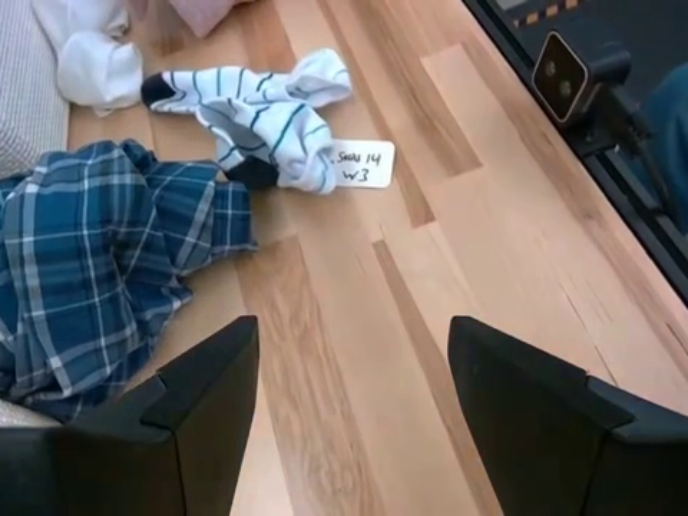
Give the range difference of point (346, 106) relative to point (561, 459). Give it in centimetres.
approximately 29.1 cm
Am I right that point (455, 70) is closer to the camera than point (480, 356), or not? Return a boolean.
false
From the viewpoint of this shot, is point (674, 351) under 10 cm away? Return a boolean.
false
